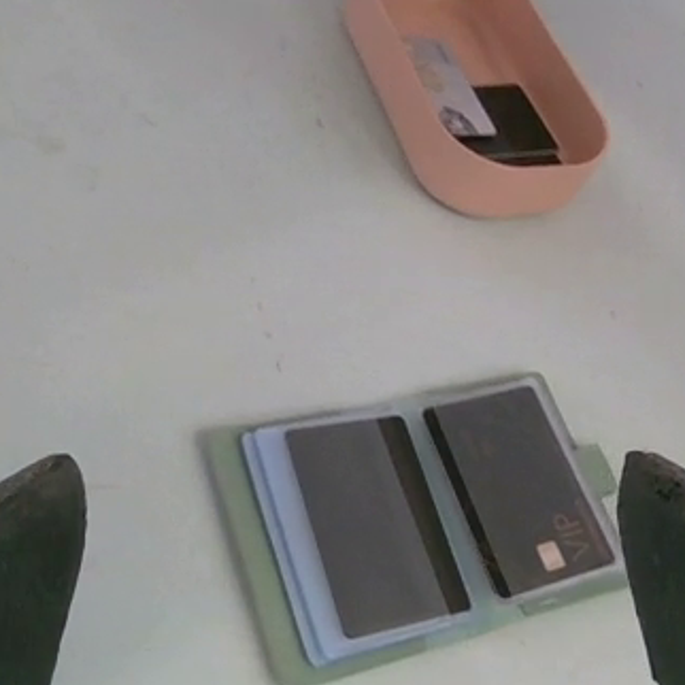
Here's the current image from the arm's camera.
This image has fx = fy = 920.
Question: Would the centre of the photo get closer to the pink tray at [505, 194] if the pink tray at [505, 194] were nudged slightly rightward?
Answer: no

Question: Which border of the image, left or right, is farther from the pink tray at [505, 194]?
Answer: left

Question: If a robot mixed up left and right and fetched what it thought was the right one of the VIP card at [524, 492] and the striped card at [373, 528] in this image, which would it bring, the striped card at [373, 528] or the VIP card at [524, 492]?
Answer: the striped card

Question: If fog creeps into the image from the bottom edge, which of the VIP card at [524, 492] or the black card at [500, 120] is swallowed first?
Answer: the VIP card

Question: If this photo were rotated 90 degrees counterclockwise, would the black card at [500, 120] end up nearer the bottom or top?
Answer: top

Question: Would pulling the VIP card at [524, 492] to the right bring it closer to the centre of the photo?
Answer: no

